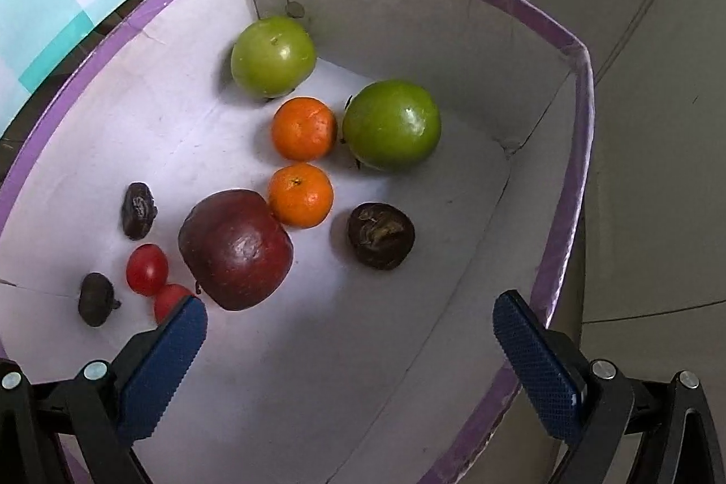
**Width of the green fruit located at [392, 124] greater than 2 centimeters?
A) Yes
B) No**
A)

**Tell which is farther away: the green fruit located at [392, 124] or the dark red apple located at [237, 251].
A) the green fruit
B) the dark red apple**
A)

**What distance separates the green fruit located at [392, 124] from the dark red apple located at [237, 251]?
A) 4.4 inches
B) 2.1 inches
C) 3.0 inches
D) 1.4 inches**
A)

